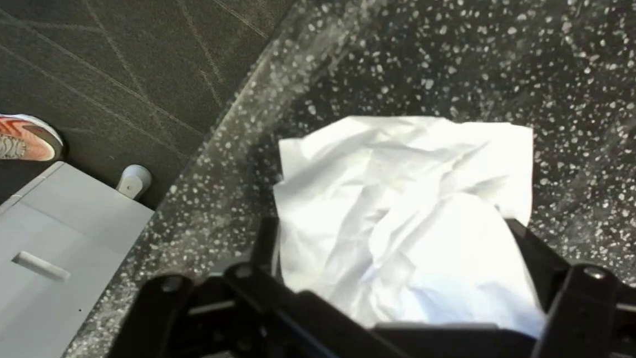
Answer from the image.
Prompt: Would you say pixel (419,328) lies more than 20 centimeters from where the camera is?
A. Yes B. No
Response: B

Prompt: what depth is pixel (440,168) at
A. 8.0 centimeters B. 14.8 centimeters
Response: B

Prompt: How far from the camera would you say pixel (239,75) is?
A. 97.1 centimeters B. 29.0 centimeters C. 177.6 centimeters D. 53.1 centimeters
Response: A

Prompt: How far away from the viewer does pixel (202,107) sit?
A. 101.2 centimeters B. 401.0 centimeters C. 253.4 centimeters D. 160.2 centimeters
Response: A

Prompt: Calculate the distance from pixel (440,168) to pixel (419,328).
A. 4.6 centimeters B. 2.9 centimeters C. 7.2 centimeters D. 1.8 centimeters
Response: C

